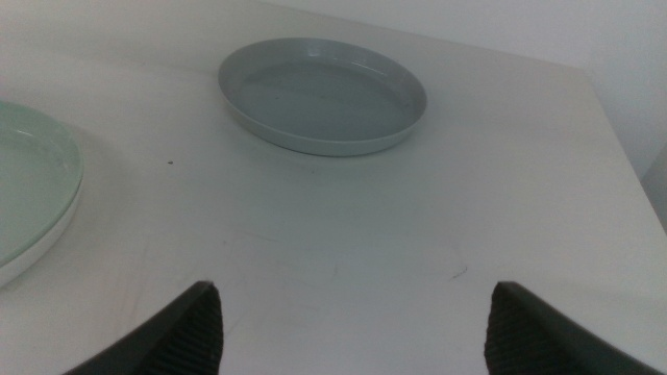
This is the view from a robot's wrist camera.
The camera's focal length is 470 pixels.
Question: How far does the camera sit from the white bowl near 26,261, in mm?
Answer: The depth is 251 mm.

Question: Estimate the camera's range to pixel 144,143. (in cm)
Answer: Maybe 35.1 cm.

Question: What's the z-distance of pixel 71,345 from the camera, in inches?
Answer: Looks like 8.7 in.

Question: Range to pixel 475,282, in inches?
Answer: It's roughly 11.2 in from the lens.

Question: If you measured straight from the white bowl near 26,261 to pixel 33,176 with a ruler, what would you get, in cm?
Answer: ~7.9 cm

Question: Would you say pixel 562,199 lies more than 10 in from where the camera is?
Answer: Yes.

